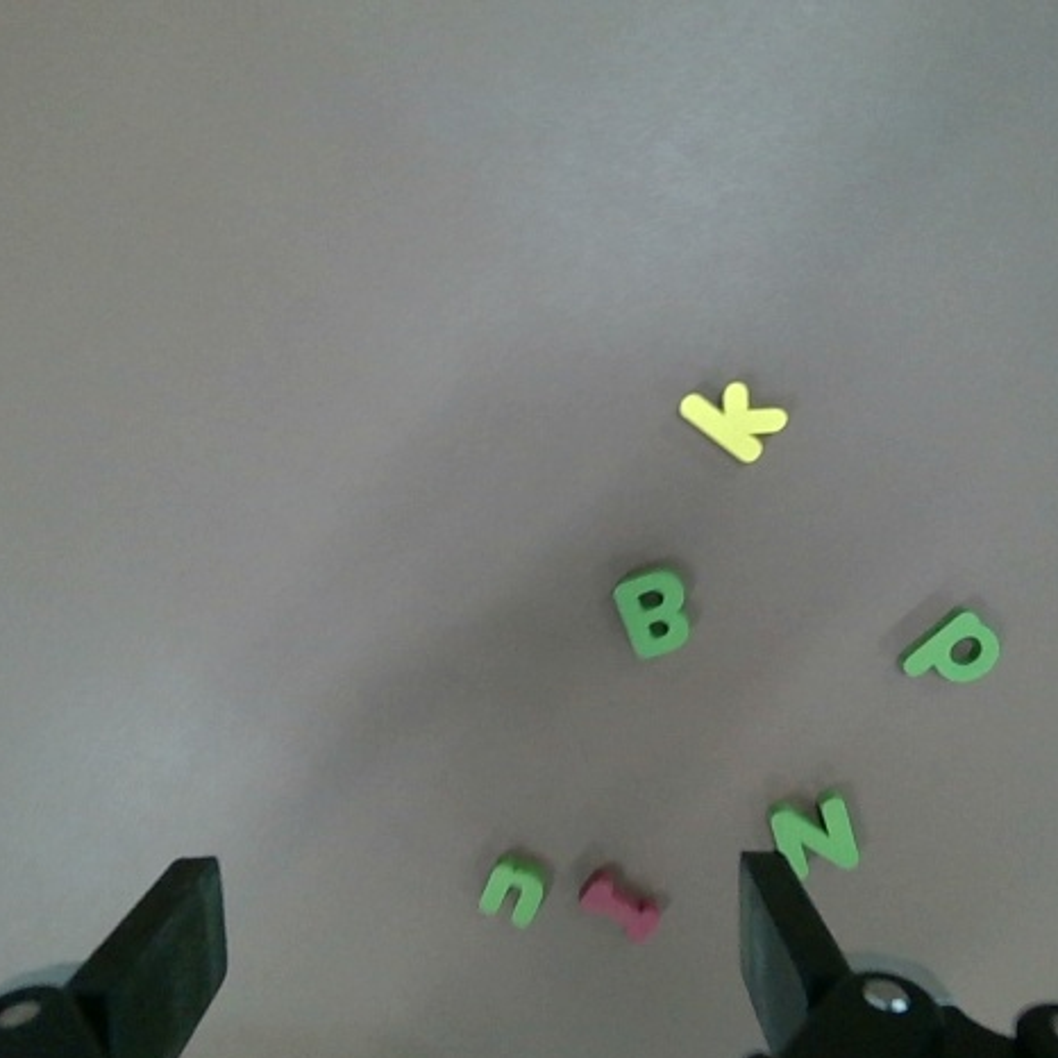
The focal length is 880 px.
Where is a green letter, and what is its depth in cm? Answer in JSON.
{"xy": [650, 595], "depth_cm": 33.1}
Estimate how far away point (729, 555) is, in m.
0.326
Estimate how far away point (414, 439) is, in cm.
32.5
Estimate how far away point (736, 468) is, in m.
0.318
